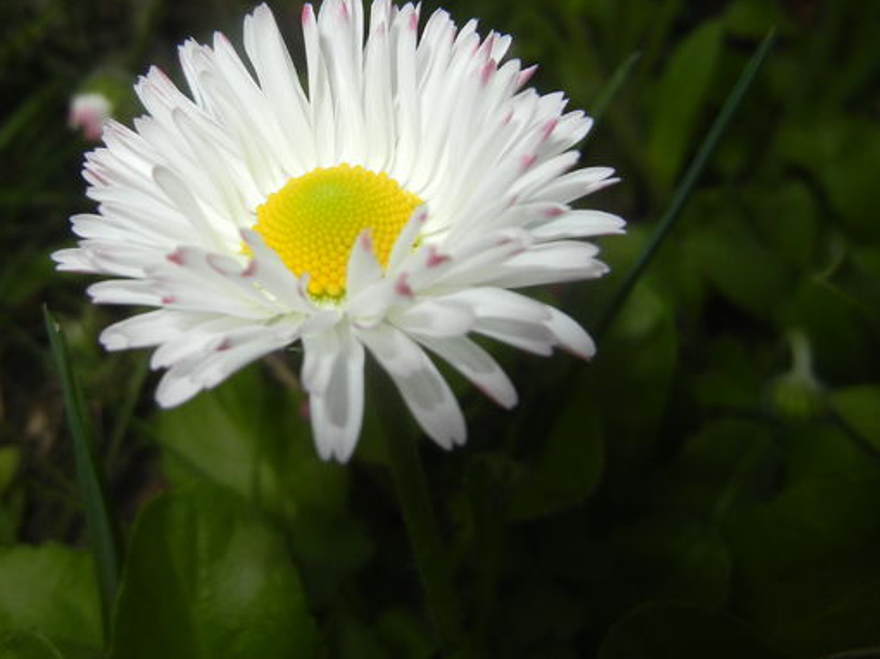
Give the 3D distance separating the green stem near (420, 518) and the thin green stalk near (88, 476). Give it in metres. 0.016 meters
